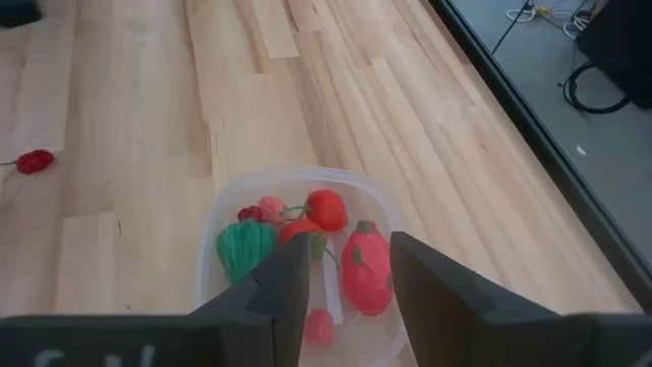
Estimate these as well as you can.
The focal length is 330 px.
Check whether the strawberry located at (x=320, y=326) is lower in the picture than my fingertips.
Yes.
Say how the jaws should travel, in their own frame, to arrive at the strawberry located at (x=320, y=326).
Left: 14 mm, down: 139 mm, forward: 108 mm.
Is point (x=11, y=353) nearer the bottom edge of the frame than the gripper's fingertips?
Yes.
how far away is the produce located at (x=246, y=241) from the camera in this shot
265 mm.
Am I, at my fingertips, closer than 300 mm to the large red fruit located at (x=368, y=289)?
Yes.
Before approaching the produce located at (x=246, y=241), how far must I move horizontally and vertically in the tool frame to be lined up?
Left: 73 mm, down: 79 mm.
